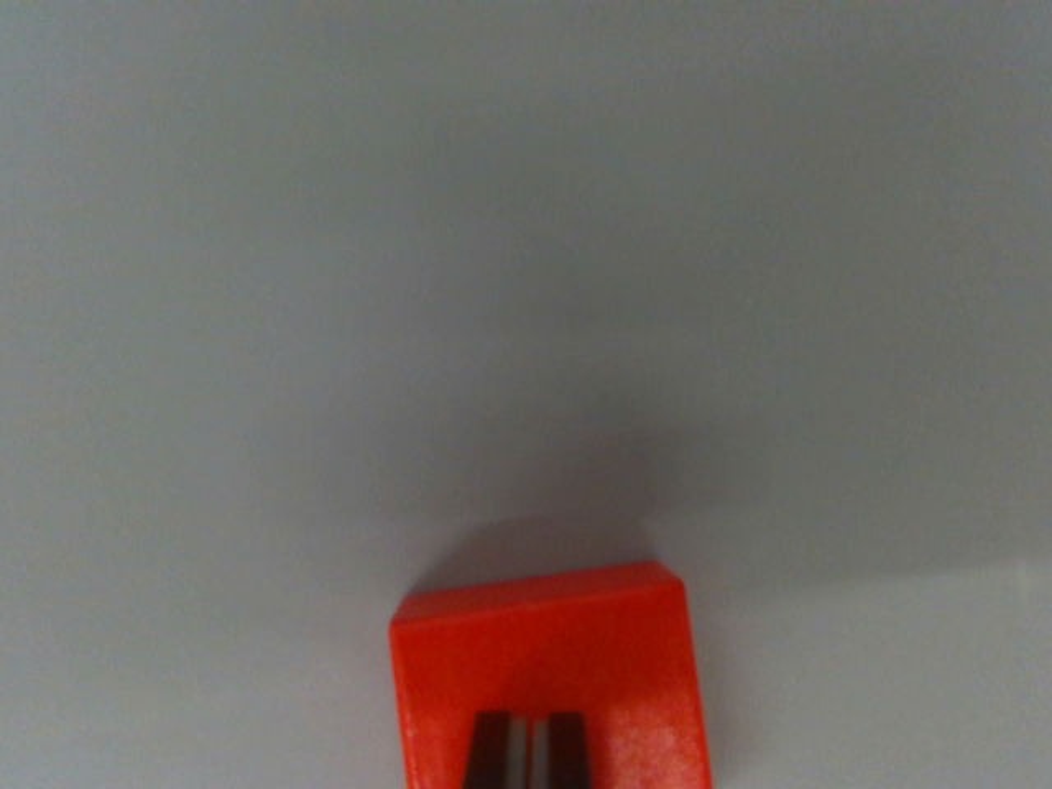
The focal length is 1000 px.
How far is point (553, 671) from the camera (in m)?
0.150
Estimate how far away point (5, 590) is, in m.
0.164
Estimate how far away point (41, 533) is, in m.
0.164
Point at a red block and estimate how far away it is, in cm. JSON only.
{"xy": [594, 641], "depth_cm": 15.1}
